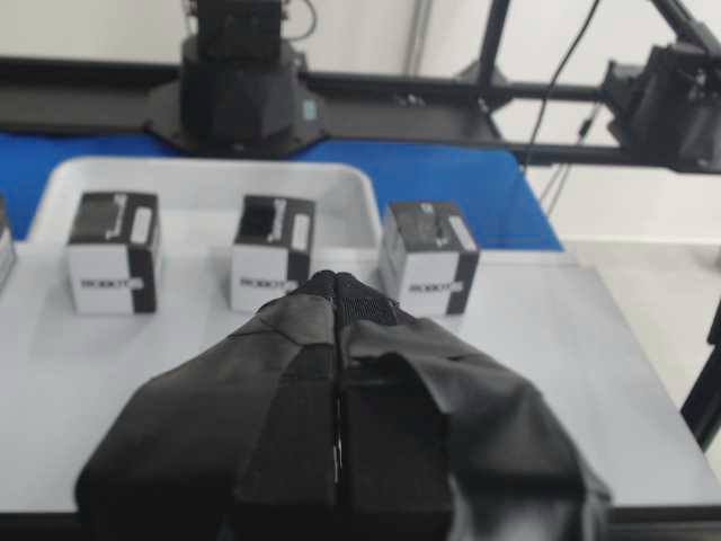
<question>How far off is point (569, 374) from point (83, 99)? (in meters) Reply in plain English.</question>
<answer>Roughly 0.634 m.</answer>
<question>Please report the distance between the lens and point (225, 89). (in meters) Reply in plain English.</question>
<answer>0.737 m, roughly.</answer>
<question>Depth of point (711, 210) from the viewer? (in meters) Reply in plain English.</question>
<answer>2.127 m, roughly.</answer>
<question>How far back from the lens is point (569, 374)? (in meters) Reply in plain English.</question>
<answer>Looks like 0.447 m.</answer>
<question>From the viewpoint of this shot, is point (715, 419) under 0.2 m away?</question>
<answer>No.</answer>
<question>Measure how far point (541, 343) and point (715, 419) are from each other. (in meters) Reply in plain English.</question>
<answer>Just about 0.122 m.</answer>
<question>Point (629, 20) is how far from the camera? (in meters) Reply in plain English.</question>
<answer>It's about 1.772 m away.</answer>
